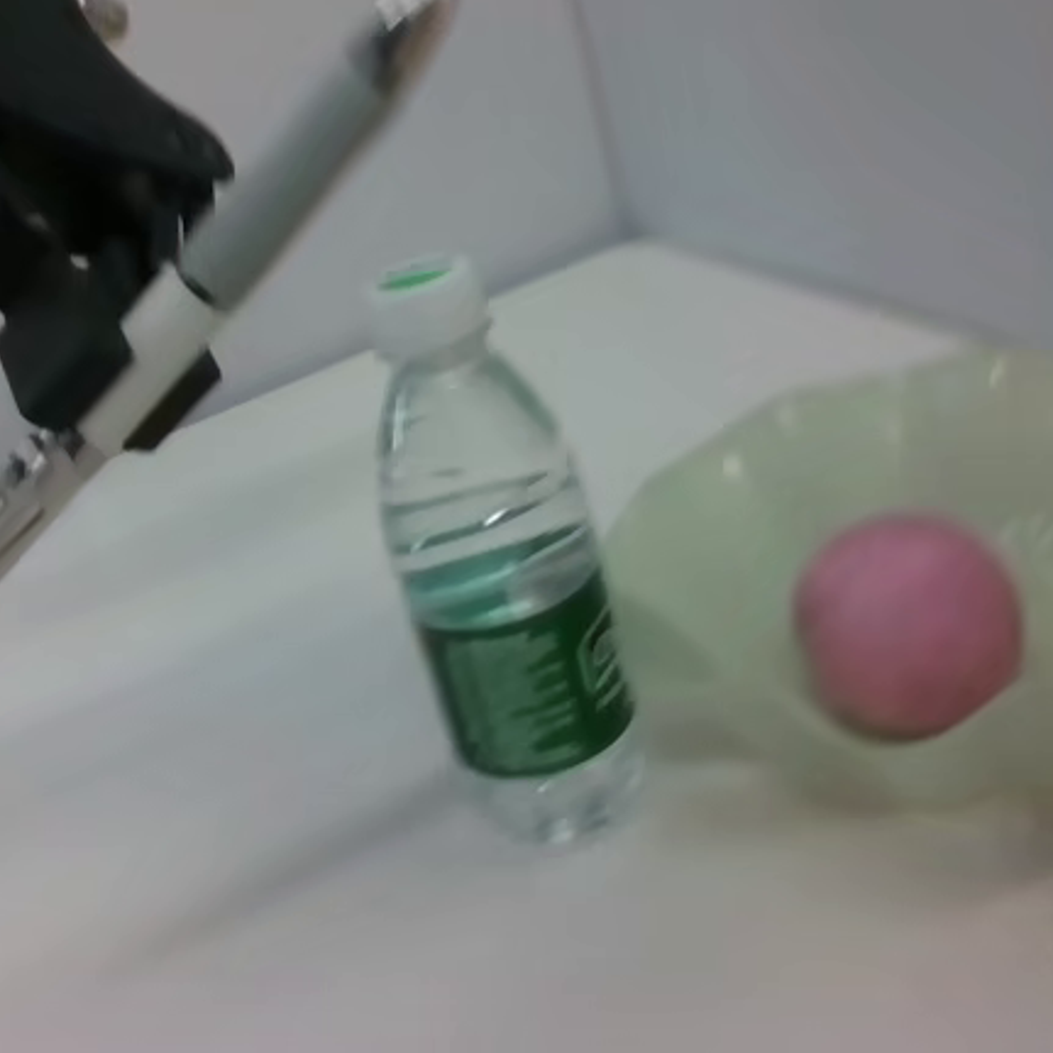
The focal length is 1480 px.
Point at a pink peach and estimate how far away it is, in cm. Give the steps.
Position in the image: (905, 629)
Edge pixels: (805, 655), (1016, 596)
Size in the image = √((1016 - 805)² + (655 - 596)²) = 219 px
True size ≈ 6.2 cm
Depth = focal length · true size / size in the image = 1480 · 6.2 / 219 = 41.9 cm
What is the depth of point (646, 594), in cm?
48.6
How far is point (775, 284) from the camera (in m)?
0.81
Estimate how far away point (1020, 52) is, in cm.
57.7
